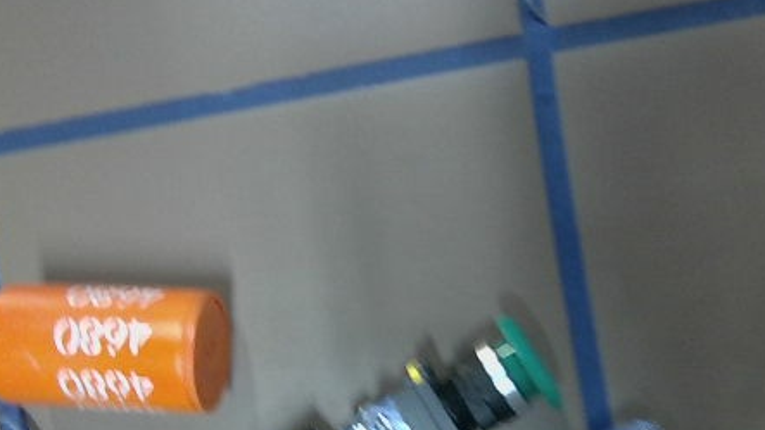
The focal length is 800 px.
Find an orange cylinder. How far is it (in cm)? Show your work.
Location: (88, 346)
Endpoints: (104, 408), (107, 285)
Apparent size = √((107 − 104)² + (408 − 285)²) = 123 px
Actual size ≈ 4.5 cm
Depth = focal length × actual size ÷ apparent size = 800 × 4.5 ÷ 123 = 29.3 cm
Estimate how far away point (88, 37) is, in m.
0.335
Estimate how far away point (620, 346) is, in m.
0.313
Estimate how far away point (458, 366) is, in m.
0.297
